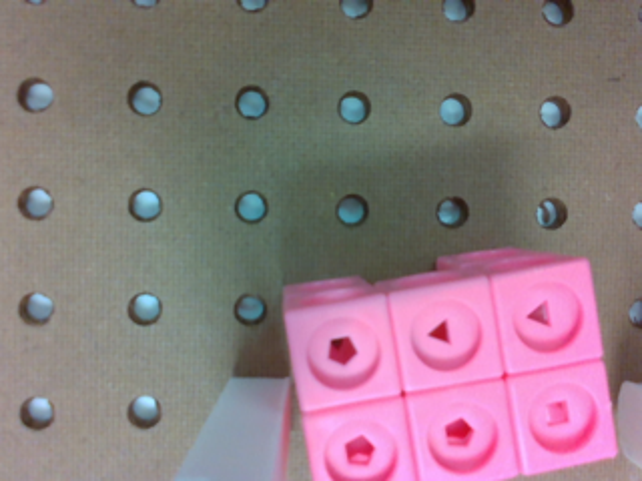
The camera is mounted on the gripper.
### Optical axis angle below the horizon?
85 degrees.

